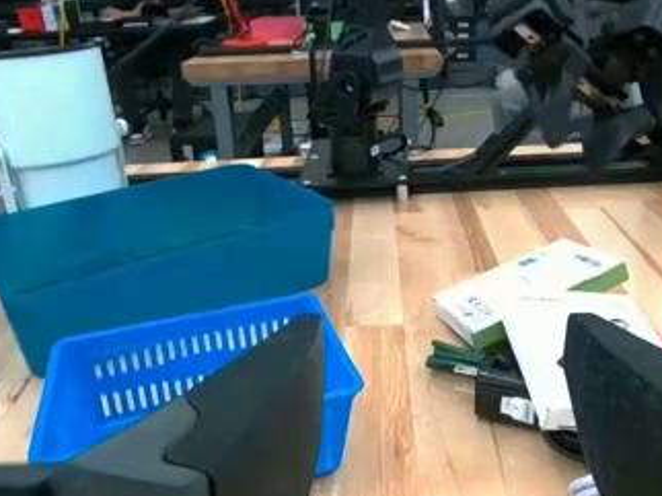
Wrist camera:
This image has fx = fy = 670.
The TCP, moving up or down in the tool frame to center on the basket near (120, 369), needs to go 15.6 cm down.
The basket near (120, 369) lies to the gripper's left.
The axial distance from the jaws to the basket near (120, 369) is 24.2 cm.
